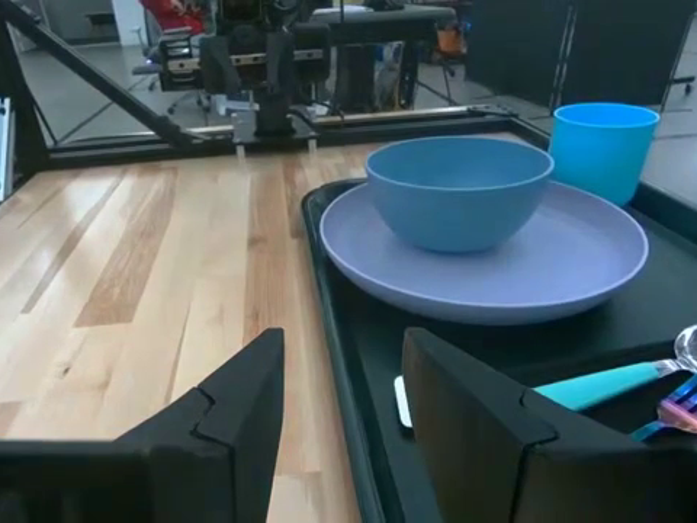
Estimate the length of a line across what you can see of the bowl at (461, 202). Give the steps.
True size ≈ 12.4 cm
Edges: (373, 194), (542, 194)
Size in pixels = 542 - 373 = 169 px
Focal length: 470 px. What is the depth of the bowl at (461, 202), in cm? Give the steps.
Distance from the camera = focal length × true size / size in pixels = 470 × 12.4 / 169 = 34.5 cm
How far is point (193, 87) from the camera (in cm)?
52.5
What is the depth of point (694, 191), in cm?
247.2
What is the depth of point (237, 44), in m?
0.503
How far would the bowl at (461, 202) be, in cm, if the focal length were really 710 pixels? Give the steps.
Distance from the camera = focal length × true size / size in pixels = 710 × 12.4 / 169 = 52.1 cm
